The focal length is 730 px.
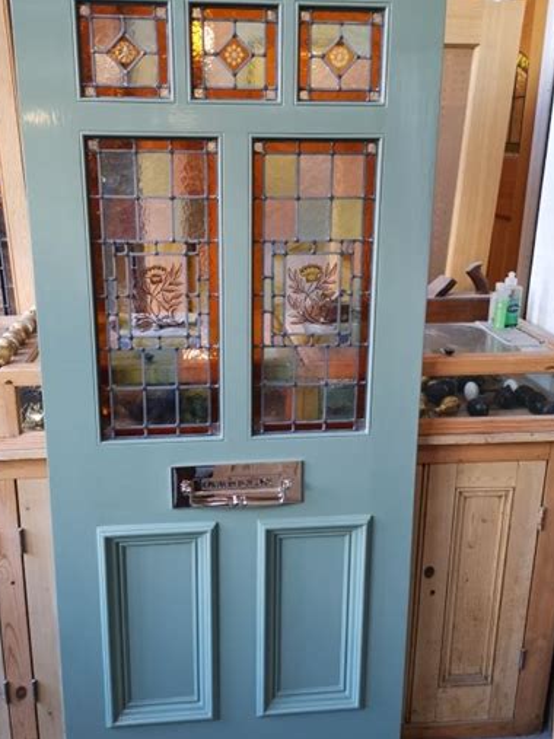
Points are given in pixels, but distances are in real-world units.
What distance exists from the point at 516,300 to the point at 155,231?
0.98 m

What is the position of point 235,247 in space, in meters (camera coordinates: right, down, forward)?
(-0.08, -0.24, 1.39)

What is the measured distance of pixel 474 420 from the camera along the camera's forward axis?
165 centimetres

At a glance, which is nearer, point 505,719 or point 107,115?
point 107,115

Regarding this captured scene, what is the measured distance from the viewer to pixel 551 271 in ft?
6.07

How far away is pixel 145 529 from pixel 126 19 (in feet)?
3.25

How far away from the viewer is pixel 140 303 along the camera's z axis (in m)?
1.43

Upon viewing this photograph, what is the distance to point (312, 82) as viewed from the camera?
1.34m

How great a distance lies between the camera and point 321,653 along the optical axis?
1.69m

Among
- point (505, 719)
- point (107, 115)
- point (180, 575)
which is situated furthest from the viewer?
point (505, 719)

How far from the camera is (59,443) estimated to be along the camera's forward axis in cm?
146

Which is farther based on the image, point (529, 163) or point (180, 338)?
point (529, 163)

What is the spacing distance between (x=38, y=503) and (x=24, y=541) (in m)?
0.10

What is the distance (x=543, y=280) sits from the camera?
1.89 metres

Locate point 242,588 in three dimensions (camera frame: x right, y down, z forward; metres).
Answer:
(-0.08, 0.48, 1.60)

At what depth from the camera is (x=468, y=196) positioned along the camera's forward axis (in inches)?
85.0

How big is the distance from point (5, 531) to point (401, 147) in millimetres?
1155

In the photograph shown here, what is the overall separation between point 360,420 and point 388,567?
36cm

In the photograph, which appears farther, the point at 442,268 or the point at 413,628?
the point at 442,268

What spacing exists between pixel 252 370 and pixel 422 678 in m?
0.95

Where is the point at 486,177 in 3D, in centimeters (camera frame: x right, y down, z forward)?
(61, -57, 215)

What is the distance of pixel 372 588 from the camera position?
1.65 m

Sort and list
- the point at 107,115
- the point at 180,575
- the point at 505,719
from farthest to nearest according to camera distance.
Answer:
the point at 505,719 → the point at 180,575 → the point at 107,115
